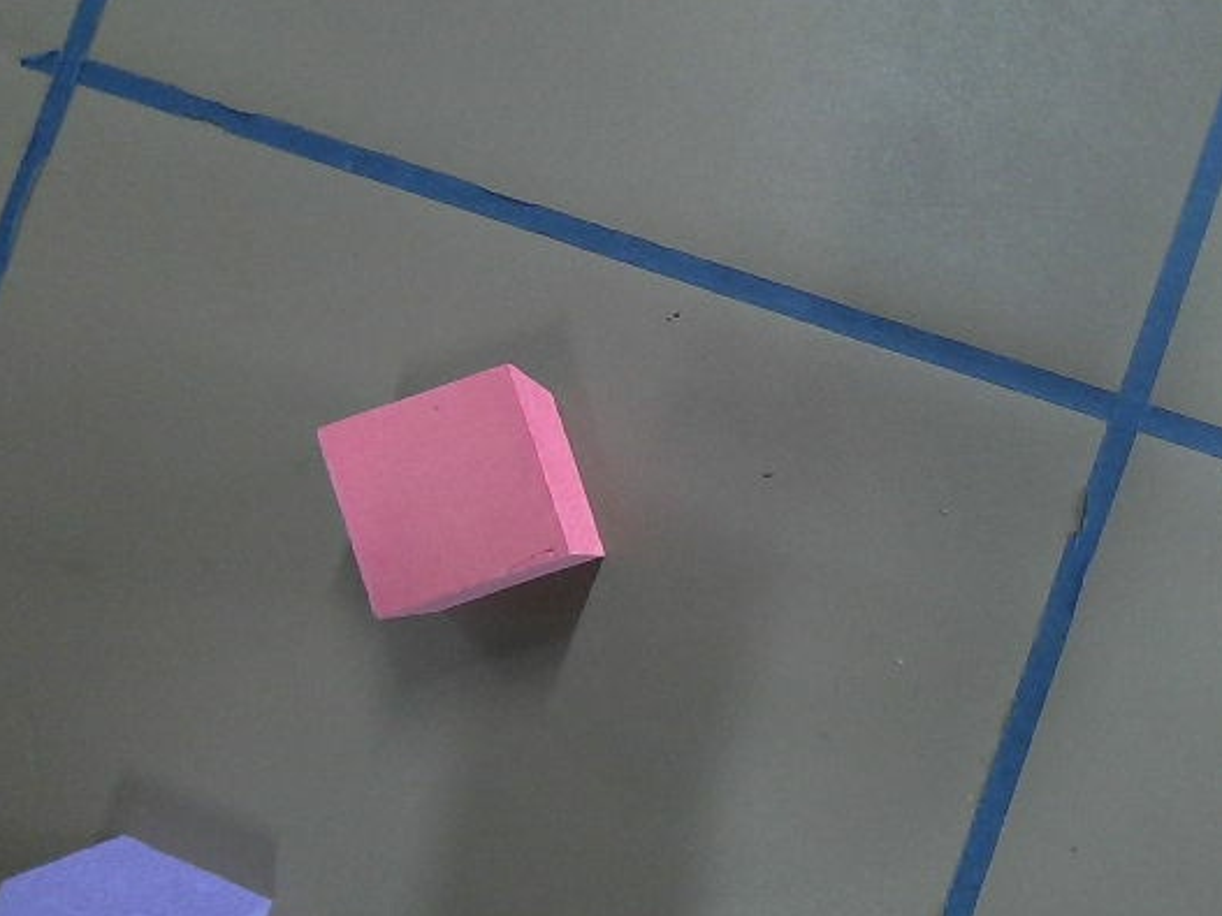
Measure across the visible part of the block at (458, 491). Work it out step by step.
Real span ≈ 6.2 cm
Endpoints: (426, 393), (492, 591)
Span in pixels = sqrt((492 - 426)^2 + (591 - 393)^2) = 209 px
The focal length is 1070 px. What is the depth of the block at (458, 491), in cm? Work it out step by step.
Distance from the camera = focal length * real span / span in pixels = 1070 * 6.2 / 209 = 31.7 cm
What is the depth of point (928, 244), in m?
0.371
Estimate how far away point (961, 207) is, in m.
0.371
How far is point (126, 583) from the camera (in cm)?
38.1
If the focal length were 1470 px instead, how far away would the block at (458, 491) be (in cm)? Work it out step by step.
Distance from the camera = focal length * real span / span in pixels = 1470 * 6.2 / 209 = 43.6 cm
